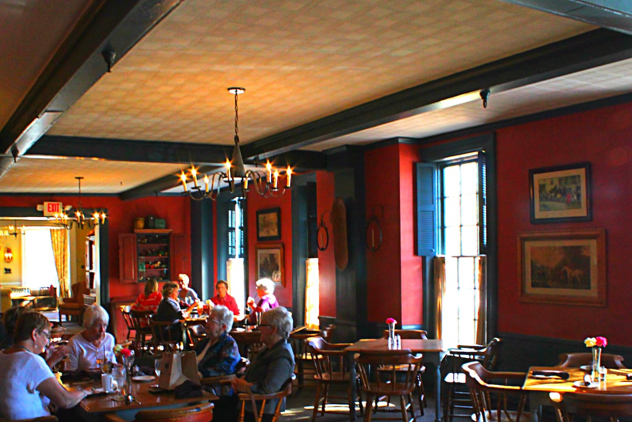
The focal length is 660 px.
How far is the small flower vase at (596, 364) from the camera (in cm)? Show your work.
Edges: (597, 346), (596, 382)
Actual size: about 27.0 cm
Apparent size = sqrt((597 - 596)^2 + (382 - 346)^2) = 36 px
Depth = focal length * actual size / apparent size = 660 * 27.0 / 36 = 495.0 cm
